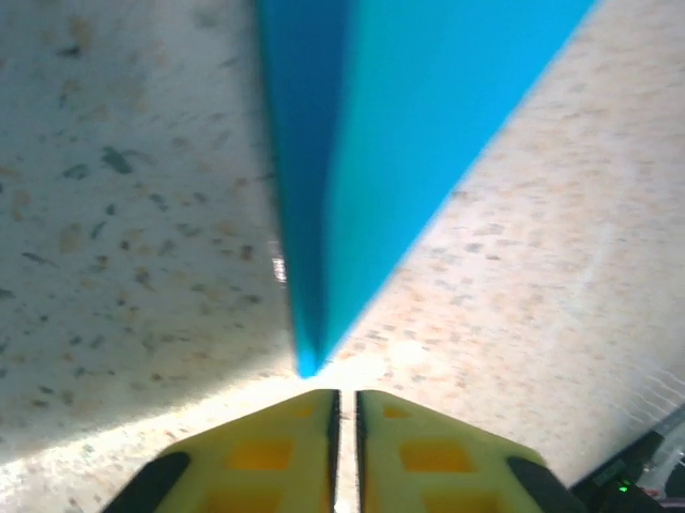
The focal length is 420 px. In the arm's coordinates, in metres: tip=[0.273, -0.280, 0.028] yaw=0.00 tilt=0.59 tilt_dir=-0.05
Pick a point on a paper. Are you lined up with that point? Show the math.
Paper: at (428, 128)
Where the gripper would land: (307, 358)
Error right in the picture: about 0.034 m
Error up in the picture: about 0.054 m
Picture right, in the arm's axes = (cos(yaw), sin(yaw)) = (cos(0.00), sin(0.00)) = (1.000, 0.000)
Picture up, in the arm's axes = (-sin(yaw), cos(yaw)) = (0.000, 1.000)
Move = error right * picture right + error up * picture up = 0.034 * (1.000, 0.000) + 0.054 * (0.000, 1.000) = (0.034, 0.054) m
Target = tip + move = (0.273, -0.280) + (0.034, 0.054) = (0.307, -0.226) m
Length of the move = sqrt(0.034^2 + 0.054^2) = 0.064 m
Lined up (within 0.02 m)? 0.064 >= 0.02, so no
